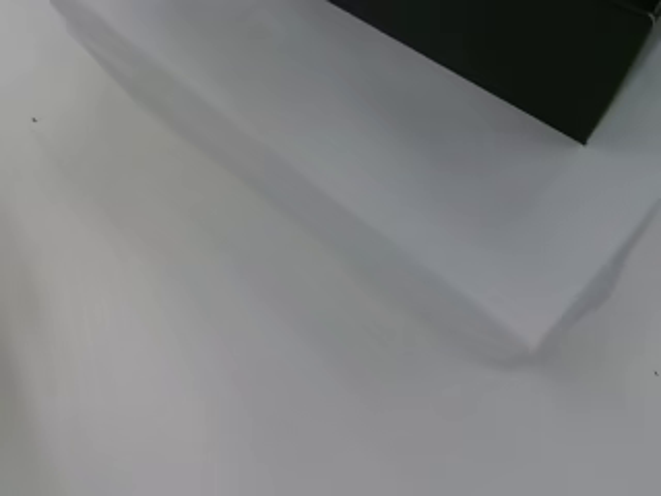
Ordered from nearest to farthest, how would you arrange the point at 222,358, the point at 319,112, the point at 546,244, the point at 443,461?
1. the point at 546,244
2. the point at 319,112
3. the point at 443,461
4. the point at 222,358

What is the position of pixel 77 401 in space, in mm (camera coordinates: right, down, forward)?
(-129, 78, 319)

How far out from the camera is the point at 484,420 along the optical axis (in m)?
0.288

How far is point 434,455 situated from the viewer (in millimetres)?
287

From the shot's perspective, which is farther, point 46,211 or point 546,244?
point 46,211

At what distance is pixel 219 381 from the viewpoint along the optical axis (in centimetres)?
31.1

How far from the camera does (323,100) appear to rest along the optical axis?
23.4 centimetres

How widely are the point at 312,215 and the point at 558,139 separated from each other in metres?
0.106

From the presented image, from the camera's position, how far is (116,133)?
1.183 feet

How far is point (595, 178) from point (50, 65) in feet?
1.051

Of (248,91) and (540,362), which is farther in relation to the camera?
(540,362)

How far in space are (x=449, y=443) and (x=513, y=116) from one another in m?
0.151

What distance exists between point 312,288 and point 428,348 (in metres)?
0.064

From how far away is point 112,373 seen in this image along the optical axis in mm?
320

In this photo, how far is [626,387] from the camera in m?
0.285

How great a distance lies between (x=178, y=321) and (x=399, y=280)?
127mm

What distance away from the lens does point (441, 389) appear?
294mm

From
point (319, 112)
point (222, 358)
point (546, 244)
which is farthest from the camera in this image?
point (222, 358)

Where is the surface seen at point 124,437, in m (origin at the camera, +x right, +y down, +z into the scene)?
(-0.102, 0.093, 0.310)

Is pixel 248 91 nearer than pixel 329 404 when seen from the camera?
Yes

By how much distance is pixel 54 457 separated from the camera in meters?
0.312

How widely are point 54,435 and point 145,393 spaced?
0.164ft

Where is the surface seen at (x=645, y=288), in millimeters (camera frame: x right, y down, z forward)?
(146, 19, 296)
